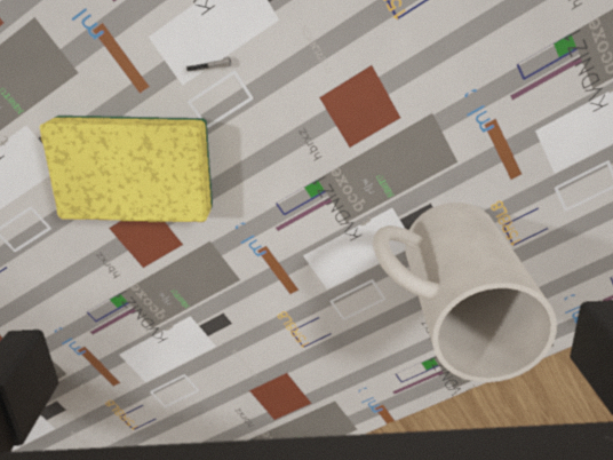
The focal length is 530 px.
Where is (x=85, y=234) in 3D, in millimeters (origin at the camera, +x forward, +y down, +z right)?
(395, 3, -165)

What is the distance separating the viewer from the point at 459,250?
317 mm

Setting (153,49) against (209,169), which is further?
(209,169)

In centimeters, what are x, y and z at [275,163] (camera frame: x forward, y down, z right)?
(36.7, -4.6, -2.2)

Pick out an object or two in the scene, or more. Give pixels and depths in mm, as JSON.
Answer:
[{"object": "bolt", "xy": [211, 64], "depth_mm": 334}, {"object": "sponge", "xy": [128, 167], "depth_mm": 344}, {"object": "mug", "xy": [462, 269], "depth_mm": 299}]

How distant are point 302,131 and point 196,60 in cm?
8.2

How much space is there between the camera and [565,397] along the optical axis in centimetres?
136.2

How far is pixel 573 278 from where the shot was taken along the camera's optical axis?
0.40 meters

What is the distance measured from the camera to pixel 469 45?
12.98 inches

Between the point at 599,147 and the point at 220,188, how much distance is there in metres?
0.26

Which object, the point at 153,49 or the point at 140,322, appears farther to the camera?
the point at 140,322

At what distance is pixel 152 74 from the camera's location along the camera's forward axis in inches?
13.49

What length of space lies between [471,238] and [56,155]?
0.27m

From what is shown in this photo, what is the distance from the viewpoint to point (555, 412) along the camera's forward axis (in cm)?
138.5

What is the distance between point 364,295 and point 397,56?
0.18 m

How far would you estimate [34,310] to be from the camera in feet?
1.40

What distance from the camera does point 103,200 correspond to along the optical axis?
35.5cm
